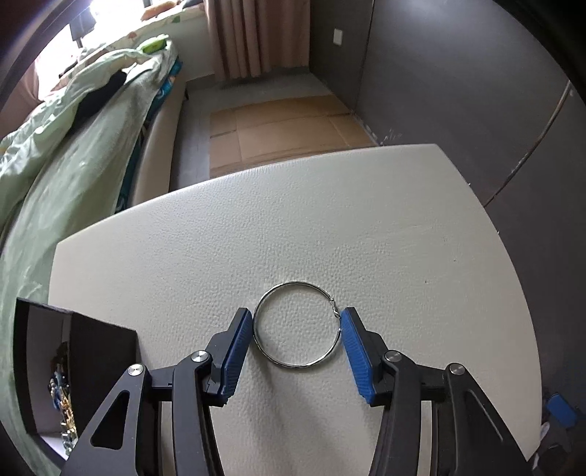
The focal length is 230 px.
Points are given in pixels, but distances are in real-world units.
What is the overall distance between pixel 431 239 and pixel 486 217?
0.077 m

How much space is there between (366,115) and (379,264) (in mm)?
927

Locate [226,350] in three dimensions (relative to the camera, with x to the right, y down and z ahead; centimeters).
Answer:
(-2.7, 3.8, 8.1)

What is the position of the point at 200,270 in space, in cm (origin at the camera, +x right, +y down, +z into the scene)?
(-5.9, 0.9, 13.3)

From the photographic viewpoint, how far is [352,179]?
6.28 inches

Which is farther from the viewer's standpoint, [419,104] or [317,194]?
[419,104]

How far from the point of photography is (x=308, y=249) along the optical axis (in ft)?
0.451

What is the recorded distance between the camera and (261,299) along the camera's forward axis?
0.411ft

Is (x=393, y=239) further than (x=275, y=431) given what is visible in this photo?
Yes

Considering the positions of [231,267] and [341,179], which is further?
[341,179]

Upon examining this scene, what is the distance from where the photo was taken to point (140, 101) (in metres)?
0.392

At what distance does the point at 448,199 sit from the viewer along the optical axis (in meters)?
0.151

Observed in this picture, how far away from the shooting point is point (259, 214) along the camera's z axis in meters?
0.148

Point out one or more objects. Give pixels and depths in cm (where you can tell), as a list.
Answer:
- small clasp [334, 309]: 12.2 cm
- white table [330, 205]: 15.0 cm
- black box [99, 352]
- silver hoop [299, 324]

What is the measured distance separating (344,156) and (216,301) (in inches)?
5.74

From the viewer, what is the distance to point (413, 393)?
0.055 m

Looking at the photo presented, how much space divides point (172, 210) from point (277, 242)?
87 millimetres

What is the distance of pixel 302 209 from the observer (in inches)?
5.87
